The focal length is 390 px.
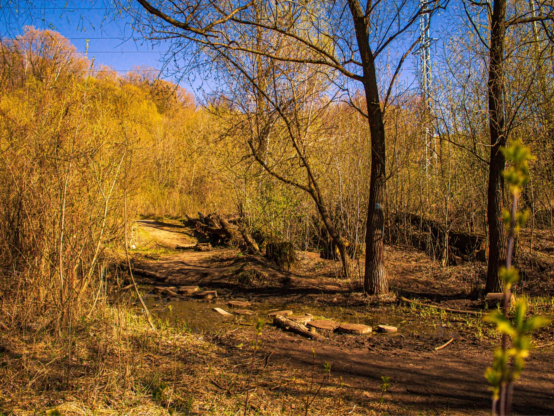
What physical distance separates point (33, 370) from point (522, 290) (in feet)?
24.7

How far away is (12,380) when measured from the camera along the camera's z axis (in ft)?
10.8

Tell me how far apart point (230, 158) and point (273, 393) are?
8.46 meters

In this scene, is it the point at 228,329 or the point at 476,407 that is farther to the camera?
the point at 228,329

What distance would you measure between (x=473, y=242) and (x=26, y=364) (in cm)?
939

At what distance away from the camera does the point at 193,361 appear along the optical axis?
402cm

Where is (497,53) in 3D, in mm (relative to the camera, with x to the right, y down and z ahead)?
(3534, -2477, 6152)

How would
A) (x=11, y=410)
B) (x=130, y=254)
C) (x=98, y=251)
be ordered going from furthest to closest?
(x=130, y=254) > (x=98, y=251) > (x=11, y=410)

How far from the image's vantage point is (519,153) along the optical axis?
0.93 metres

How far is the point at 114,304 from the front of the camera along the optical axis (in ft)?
13.4

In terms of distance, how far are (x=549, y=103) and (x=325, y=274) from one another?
5.70m

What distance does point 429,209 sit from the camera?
11.0m

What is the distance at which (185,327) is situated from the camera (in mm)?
5084

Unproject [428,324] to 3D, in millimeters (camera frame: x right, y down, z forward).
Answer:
(2262, 1733, 5733)

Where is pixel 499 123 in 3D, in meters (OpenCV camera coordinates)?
(3.68, -1.39, 6.34)

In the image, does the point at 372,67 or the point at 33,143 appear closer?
the point at 33,143

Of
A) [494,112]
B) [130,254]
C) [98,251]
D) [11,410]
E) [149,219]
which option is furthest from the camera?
[149,219]

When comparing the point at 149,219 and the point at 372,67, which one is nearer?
the point at 372,67

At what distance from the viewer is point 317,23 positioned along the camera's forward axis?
24.8 feet

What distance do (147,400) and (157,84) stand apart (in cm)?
423

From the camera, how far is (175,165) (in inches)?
951

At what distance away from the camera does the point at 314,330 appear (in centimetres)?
534

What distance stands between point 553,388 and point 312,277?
589 centimetres
